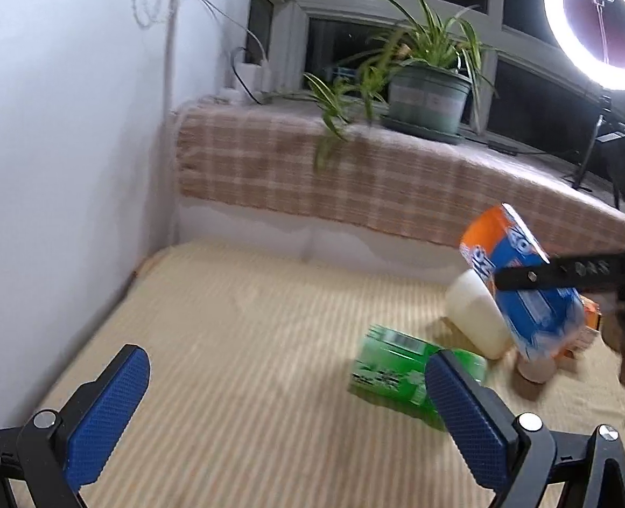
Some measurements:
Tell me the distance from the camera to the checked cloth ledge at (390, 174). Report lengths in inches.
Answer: 16.7 inches
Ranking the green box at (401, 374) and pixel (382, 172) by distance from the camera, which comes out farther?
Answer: pixel (382, 172)
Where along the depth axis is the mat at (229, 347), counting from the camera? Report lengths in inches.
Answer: 12.4 inches
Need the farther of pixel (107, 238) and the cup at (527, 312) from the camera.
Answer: pixel (107, 238)
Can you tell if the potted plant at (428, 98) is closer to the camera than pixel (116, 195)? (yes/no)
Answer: no
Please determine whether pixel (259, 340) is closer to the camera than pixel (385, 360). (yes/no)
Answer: no
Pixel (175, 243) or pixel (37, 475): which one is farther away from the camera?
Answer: pixel (175, 243)
